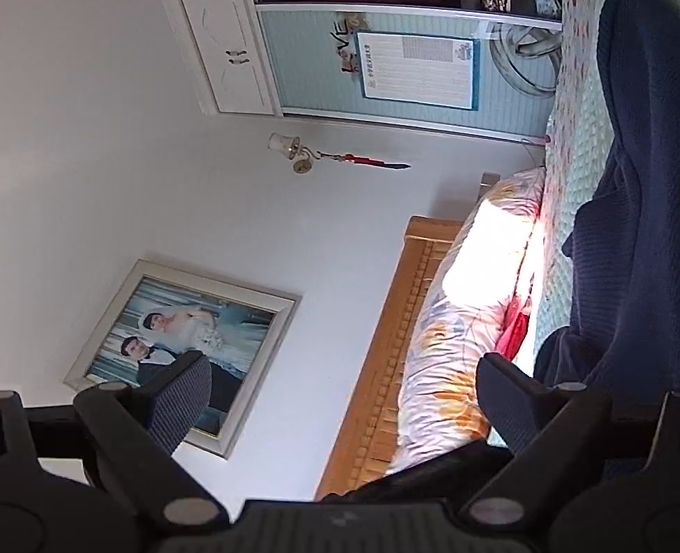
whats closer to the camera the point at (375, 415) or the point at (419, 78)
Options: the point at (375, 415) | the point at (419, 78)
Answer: the point at (375, 415)
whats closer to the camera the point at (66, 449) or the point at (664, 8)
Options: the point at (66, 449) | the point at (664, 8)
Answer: the point at (66, 449)
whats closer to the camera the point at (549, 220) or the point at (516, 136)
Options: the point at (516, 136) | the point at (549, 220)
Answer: the point at (549, 220)
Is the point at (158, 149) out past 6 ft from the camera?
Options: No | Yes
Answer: Yes
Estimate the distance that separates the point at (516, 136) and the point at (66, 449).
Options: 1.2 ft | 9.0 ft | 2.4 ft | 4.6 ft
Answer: 9.0 ft
